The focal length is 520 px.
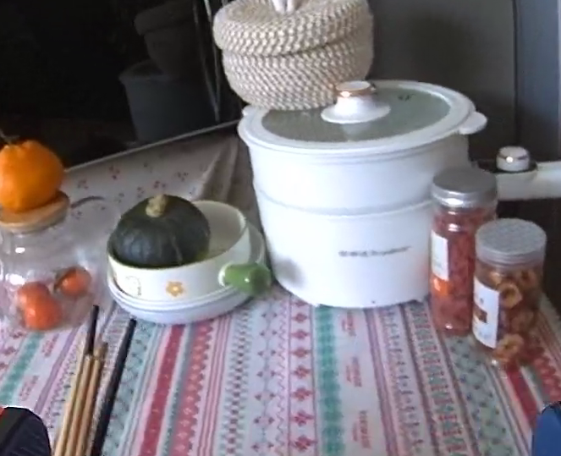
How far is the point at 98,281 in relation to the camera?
2.383 ft

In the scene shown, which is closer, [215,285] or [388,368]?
[388,368]

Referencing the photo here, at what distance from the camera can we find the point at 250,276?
1.945 ft

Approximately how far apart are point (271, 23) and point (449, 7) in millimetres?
314

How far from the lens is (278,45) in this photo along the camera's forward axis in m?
0.59

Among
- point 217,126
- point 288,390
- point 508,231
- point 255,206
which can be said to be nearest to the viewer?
point 508,231

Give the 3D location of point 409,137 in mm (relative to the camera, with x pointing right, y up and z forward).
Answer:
(115, 80, 542)

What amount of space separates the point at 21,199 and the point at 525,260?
49.5 cm

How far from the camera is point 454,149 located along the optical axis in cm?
56.6

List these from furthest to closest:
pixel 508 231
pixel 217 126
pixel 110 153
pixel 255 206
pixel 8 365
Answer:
pixel 255 206 → pixel 217 126 → pixel 110 153 → pixel 8 365 → pixel 508 231

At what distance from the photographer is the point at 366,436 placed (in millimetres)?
475

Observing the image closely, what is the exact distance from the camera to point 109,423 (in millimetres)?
517

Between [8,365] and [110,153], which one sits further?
[110,153]

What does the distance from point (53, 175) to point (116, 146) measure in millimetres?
158

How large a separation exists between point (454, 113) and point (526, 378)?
26.1 cm

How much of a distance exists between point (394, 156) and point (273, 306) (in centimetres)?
21.8

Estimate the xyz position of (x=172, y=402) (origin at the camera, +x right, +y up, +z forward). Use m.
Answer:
(-0.097, -0.155, 0.536)

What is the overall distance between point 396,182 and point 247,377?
0.729 feet

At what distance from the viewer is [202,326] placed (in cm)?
64.0

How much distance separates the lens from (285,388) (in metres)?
0.54

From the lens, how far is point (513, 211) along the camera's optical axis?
80.6 centimetres

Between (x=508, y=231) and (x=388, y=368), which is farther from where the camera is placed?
(x=388, y=368)

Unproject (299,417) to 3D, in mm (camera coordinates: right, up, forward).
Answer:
(16, -158, 504)
